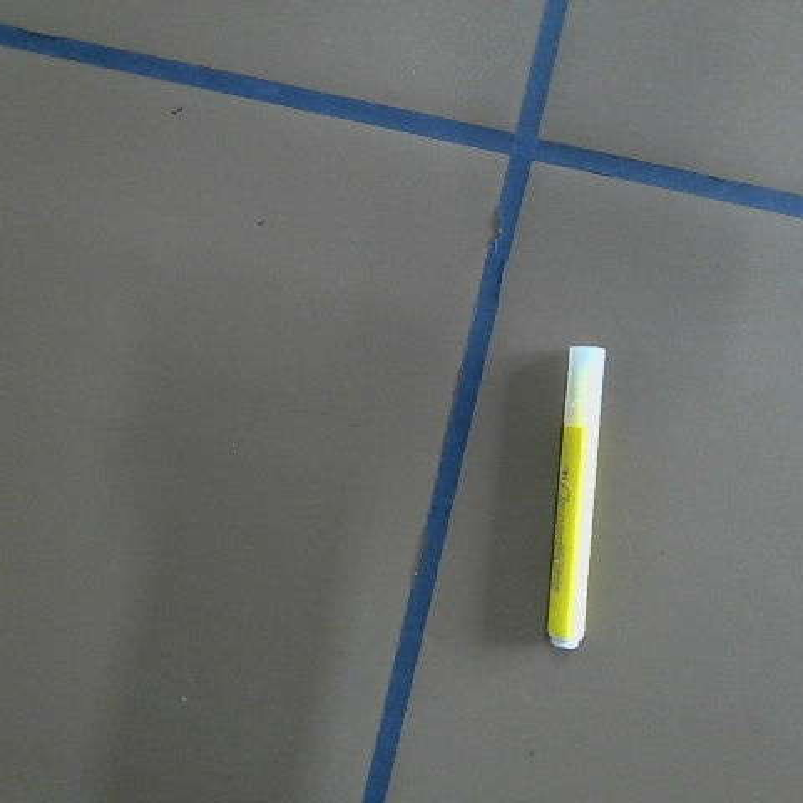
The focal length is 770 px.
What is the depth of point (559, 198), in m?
0.36
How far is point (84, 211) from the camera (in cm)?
35.9
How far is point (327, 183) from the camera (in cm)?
35.8
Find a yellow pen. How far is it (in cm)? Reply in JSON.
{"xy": [574, 506], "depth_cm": 34.3}
